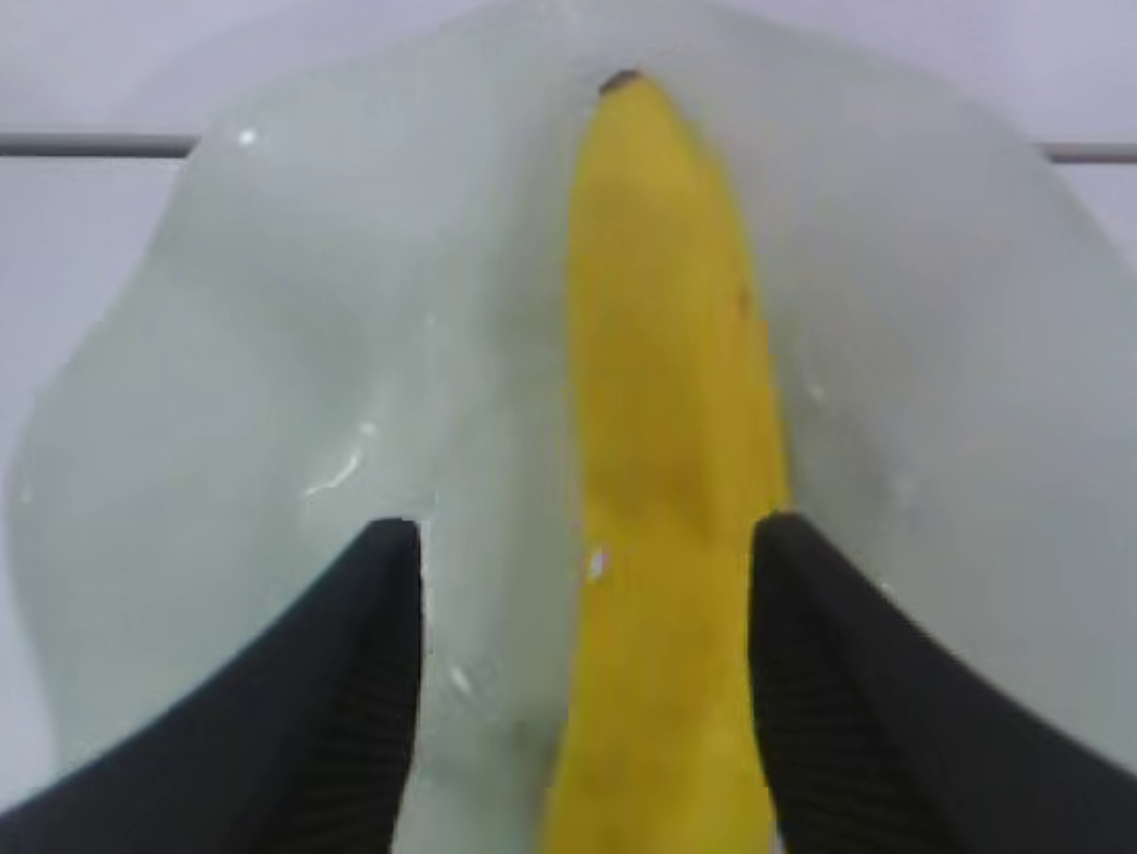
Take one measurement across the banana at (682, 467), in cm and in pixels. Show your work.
Physical size ≈ 4.0 cm
Edges: (580, 463), (786, 472)
Size in pixels = √((786 − 580)² + (472 − 463)²) = 206 px
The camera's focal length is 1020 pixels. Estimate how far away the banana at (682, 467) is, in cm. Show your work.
Distance = focal length × physical size ÷ size in pixels = 1020 × 4.0 ÷ 206 = 19.8 cm
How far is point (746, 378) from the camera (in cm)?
19.3
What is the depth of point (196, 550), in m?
0.219
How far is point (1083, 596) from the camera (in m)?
0.236
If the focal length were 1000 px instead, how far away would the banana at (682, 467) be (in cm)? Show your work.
Distance = focal length × physical size ÷ size in pixels = 1000 × 4.0 ÷ 206 = 19.4 cm
